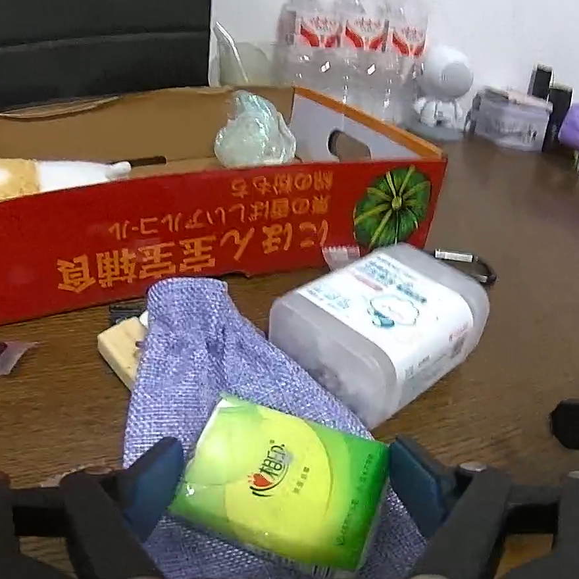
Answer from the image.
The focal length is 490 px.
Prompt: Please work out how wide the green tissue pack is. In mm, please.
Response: About 60mm.

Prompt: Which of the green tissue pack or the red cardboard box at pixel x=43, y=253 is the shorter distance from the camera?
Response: The green tissue pack.

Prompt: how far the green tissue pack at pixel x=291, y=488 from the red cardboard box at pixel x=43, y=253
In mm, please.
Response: About 166mm.

